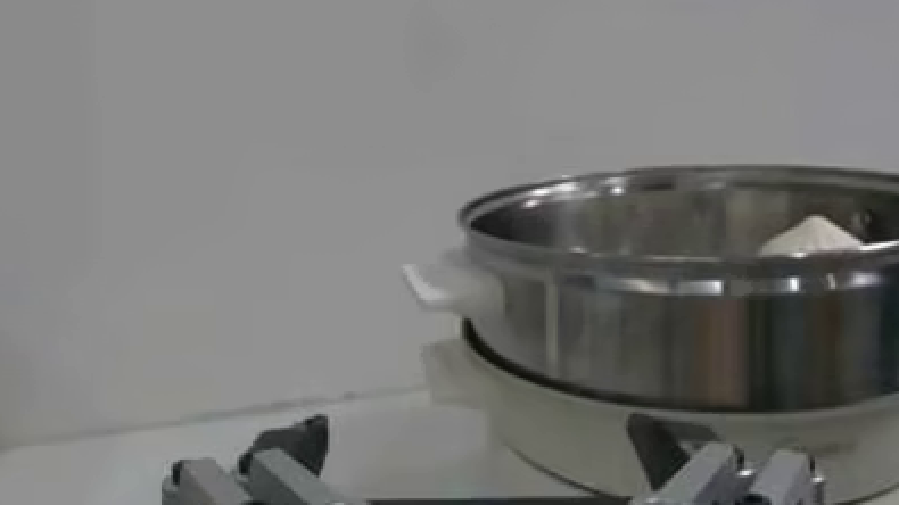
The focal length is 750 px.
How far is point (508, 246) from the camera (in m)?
0.382
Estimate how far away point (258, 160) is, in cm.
68.2
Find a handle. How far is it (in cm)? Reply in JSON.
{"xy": [451, 287], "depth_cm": 40.8}
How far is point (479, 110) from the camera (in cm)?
70.9
